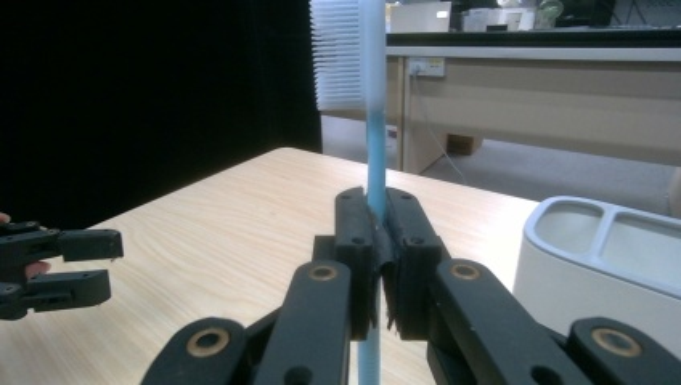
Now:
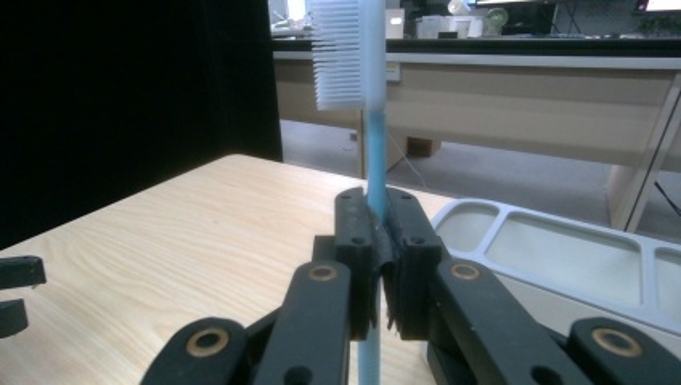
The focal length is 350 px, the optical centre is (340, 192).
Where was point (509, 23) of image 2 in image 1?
[564, 14]
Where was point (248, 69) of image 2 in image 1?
[291, 64]
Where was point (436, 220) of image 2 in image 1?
[532, 218]
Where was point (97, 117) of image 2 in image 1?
[149, 111]
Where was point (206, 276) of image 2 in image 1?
[268, 267]
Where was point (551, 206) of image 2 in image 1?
hidden
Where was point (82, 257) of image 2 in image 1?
[148, 243]
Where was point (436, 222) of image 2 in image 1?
[531, 220]
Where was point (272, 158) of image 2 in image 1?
[312, 152]
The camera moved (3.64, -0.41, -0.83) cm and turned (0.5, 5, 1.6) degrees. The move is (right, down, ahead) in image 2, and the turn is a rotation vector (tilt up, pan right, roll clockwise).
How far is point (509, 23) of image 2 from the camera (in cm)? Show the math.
Same point in image 1: (564, 14)
Lens distortion: small
Without the rotation = (564, 14) rotated by (-0.5, -5, -1.6) degrees = (518, 21)
Disparity in x = 518 - 509 = 9 px, too small to triangulate
Estimated depth: about 189.0 cm
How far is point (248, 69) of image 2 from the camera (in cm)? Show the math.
Same point in image 1: (291, 64)
Lens distortion: small
Without the rotation = (291, 64) rotated by (-0.5, -5, -1.6) degrees = (256, 67)
Disparity in x = 256 - 248 = 8 px, too small to triangulate
Estimated depth: about 139.3 cm
